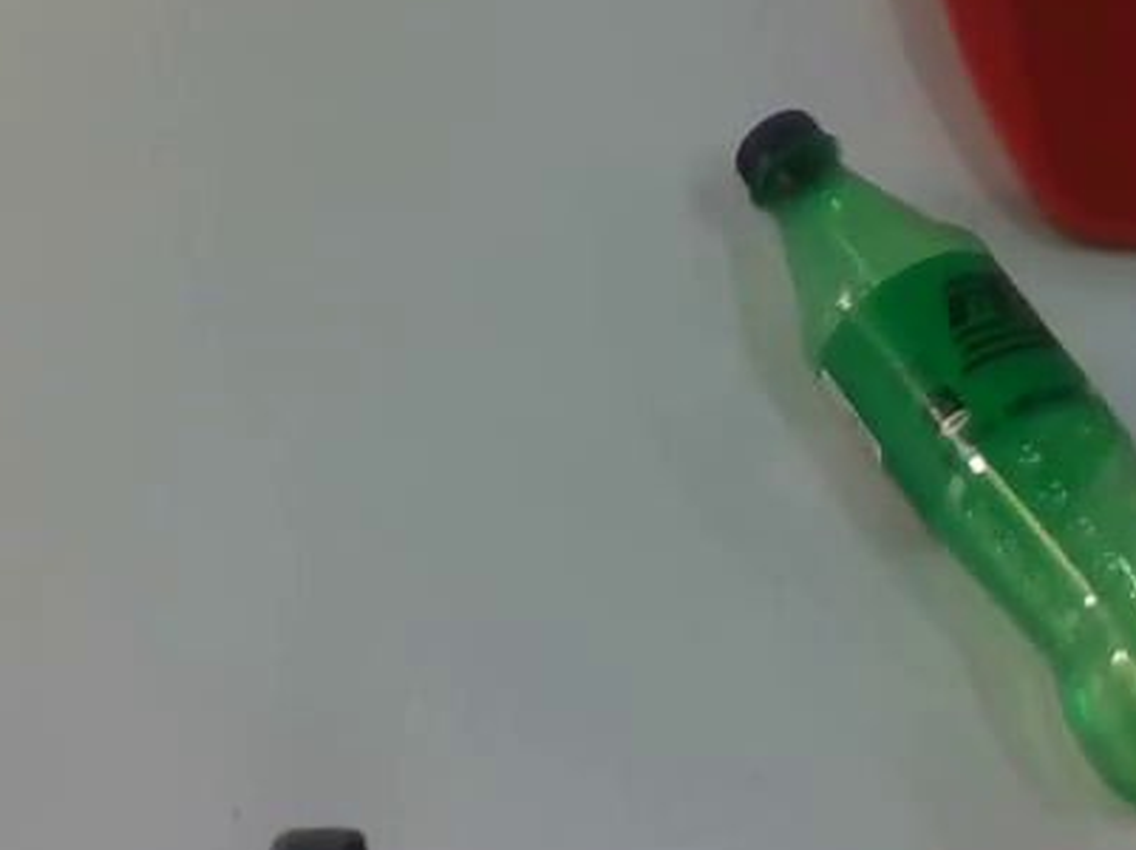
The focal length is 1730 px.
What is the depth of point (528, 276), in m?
0.574
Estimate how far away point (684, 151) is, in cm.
60.6
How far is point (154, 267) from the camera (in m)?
0.574
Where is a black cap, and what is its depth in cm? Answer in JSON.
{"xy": [786, 154], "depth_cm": 55.1}
